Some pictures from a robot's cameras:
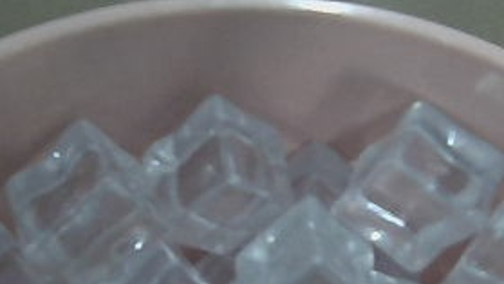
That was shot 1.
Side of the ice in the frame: right.
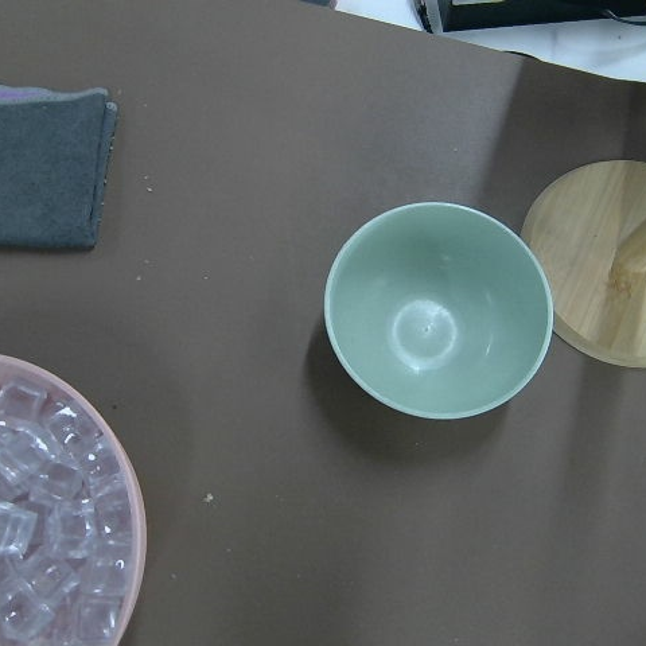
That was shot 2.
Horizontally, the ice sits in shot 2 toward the left.
